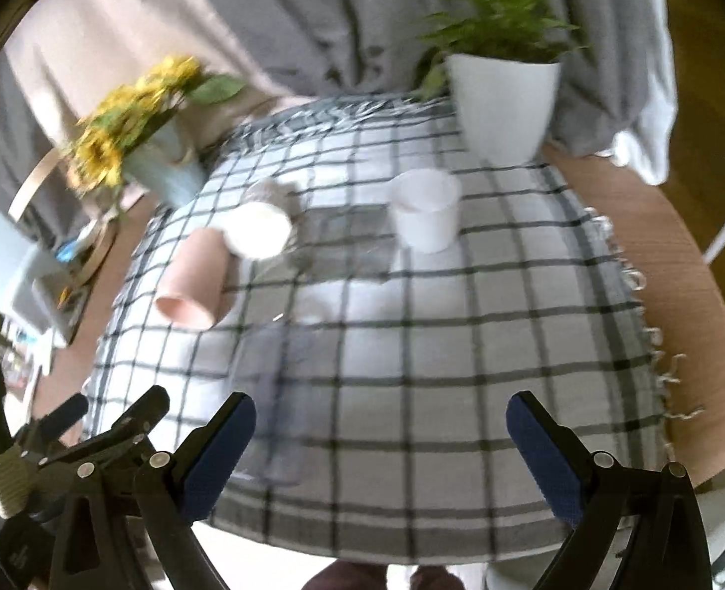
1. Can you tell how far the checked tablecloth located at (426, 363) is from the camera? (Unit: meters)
approximately 0.245 m
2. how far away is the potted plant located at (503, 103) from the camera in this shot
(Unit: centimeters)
approximately 27.6 cm
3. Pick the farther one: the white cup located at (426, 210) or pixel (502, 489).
the white cup located at (426, 210)
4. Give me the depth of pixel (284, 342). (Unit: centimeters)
approximately 28.8 cm
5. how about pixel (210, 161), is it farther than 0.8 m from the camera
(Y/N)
N
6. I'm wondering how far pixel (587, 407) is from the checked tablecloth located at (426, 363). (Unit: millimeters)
approximately 145 mm
